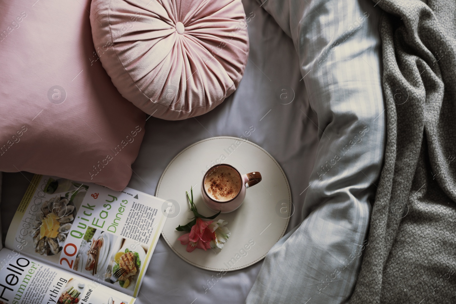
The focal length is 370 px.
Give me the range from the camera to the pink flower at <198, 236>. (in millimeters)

About 716 millimeters from the camera.

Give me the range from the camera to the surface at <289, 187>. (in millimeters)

About 759 millimeters from the camera.

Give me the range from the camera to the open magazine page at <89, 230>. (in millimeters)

About 751 millimeters from the camera.

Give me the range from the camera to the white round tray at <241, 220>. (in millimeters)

About 747 millimeters from the camera.

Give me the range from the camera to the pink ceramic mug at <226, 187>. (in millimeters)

About 707 millimeters from the camera.

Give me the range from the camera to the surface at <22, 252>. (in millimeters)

About 748 millimeters from the camera.

